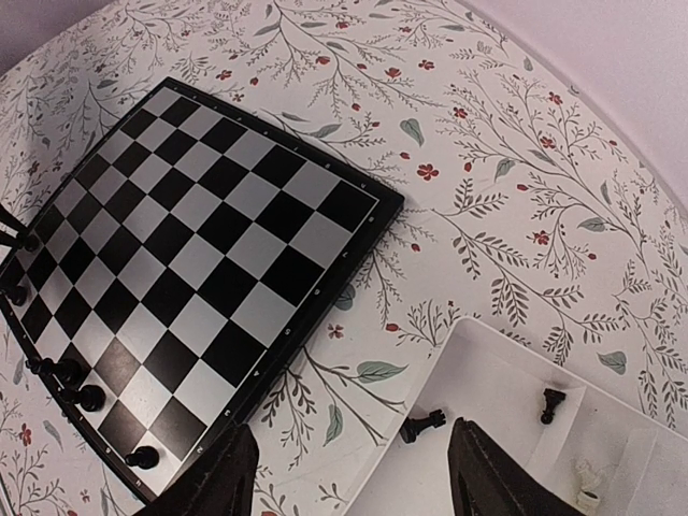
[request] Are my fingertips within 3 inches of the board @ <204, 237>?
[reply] No.
